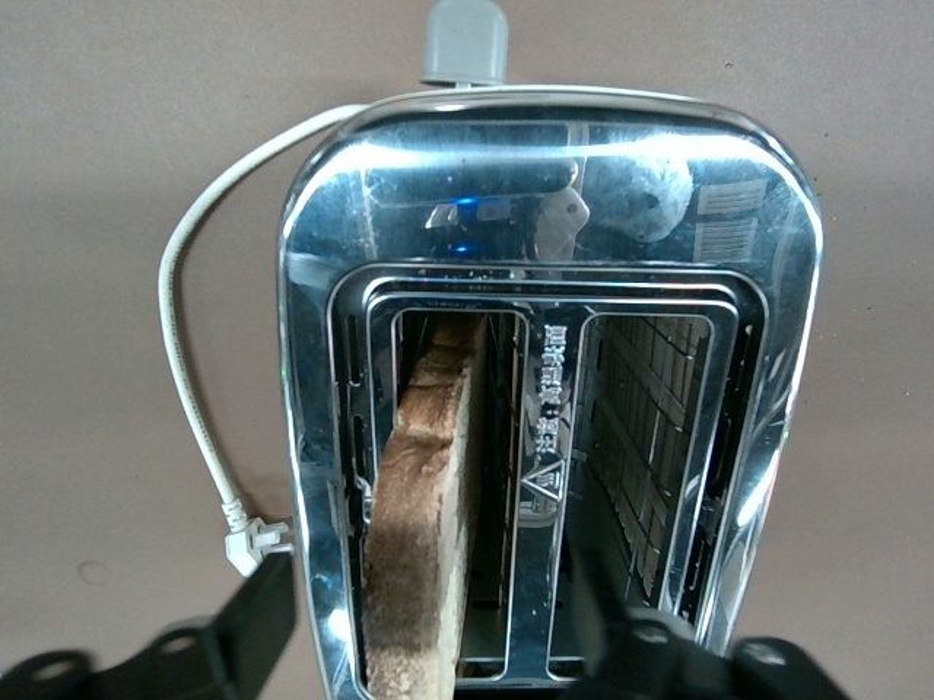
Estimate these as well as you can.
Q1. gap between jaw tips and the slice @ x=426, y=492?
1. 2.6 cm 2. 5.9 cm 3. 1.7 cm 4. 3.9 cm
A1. 4

